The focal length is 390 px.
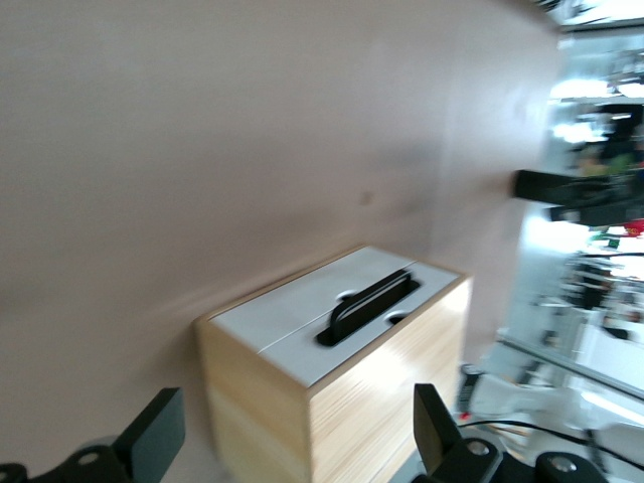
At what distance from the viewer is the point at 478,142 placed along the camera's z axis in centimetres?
100.4

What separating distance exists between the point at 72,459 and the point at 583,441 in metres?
1.054

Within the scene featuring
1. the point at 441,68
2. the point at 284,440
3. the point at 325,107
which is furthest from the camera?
the point at 441,68

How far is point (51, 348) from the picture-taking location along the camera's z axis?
1.242 feet

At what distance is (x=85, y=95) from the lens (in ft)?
1.136

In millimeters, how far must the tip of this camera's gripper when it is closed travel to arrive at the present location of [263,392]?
294

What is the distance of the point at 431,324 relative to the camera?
1.747ft

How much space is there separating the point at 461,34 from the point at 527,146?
664 millimetres

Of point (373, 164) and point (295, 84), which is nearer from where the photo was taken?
point (295, 84)

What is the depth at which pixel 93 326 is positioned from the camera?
403mm

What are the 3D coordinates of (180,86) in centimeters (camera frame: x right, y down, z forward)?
(-15.2, -16.8, 40.7)

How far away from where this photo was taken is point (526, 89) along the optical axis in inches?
45.95

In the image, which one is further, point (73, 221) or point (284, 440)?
point (284, 440)

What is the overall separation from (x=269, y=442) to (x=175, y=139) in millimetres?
359

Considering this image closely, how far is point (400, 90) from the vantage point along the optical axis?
2.279 ft

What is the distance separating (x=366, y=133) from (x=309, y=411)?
45.4 centimetres

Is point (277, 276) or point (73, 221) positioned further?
point (277, 276)

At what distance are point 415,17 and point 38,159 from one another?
61.8cm

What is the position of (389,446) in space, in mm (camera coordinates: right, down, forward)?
(90, 278, 538)

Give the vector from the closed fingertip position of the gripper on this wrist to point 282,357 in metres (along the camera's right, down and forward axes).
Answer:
(-0.037, 0.060, 0.261)

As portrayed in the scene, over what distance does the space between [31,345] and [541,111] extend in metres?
1.512

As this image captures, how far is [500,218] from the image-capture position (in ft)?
4.246

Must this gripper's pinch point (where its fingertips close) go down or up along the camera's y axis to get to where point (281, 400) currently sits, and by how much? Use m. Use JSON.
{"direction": "down", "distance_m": 0.101}

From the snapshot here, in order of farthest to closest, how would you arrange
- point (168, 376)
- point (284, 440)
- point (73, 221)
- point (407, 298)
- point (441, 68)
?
point (441, 68), point (407, 298), point (168, 376), point (284, 440), point (73, 221)

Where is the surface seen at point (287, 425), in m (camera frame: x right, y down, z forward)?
(-0.041, 0.191, 0.414)

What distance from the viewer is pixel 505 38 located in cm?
96.8

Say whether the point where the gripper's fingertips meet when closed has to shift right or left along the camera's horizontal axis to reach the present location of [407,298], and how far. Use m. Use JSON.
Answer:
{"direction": "right", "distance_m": 0.122}
